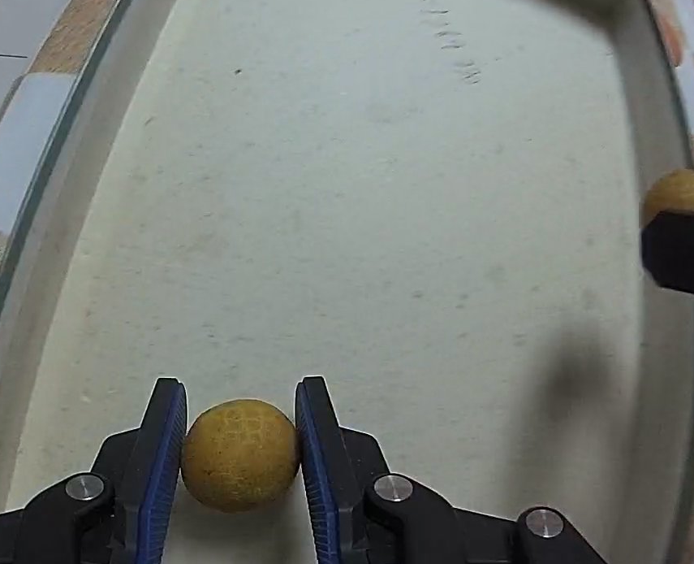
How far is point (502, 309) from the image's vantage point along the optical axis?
0.16 meters

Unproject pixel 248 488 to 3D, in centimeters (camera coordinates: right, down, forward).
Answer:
(-2.0, 4.5, 10.2)

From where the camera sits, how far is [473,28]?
0.618ft

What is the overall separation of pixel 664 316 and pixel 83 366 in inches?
7.84

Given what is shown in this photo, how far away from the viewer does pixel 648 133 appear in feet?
0.59

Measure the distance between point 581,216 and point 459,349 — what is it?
72 mm

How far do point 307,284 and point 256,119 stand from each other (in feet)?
0.20

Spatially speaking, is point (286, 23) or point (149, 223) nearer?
point (149, 223)

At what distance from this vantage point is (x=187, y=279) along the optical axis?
146mm

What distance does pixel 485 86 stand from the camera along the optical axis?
18.0 centimetres

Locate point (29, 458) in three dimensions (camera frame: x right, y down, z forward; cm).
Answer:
(-9.5, 5.7, 12.5)

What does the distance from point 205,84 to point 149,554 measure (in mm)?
152

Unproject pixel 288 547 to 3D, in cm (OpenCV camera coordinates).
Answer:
(-1.4, 7.7, 13.1)

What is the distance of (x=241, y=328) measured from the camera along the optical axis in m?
0.14

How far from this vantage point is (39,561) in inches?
2.12

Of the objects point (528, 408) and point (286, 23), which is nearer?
point (528, 408)

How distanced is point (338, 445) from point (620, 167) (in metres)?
0.17

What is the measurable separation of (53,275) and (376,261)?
0.327 feet

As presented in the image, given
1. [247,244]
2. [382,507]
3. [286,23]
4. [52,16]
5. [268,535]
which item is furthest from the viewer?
[52,16]

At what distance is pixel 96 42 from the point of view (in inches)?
5.03

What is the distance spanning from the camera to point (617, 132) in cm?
18.8

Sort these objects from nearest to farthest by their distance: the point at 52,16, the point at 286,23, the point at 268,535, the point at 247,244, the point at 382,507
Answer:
the point at 382,507
the point at 268,535
the point at 247,244
the point at 286,23
the point at 52,16
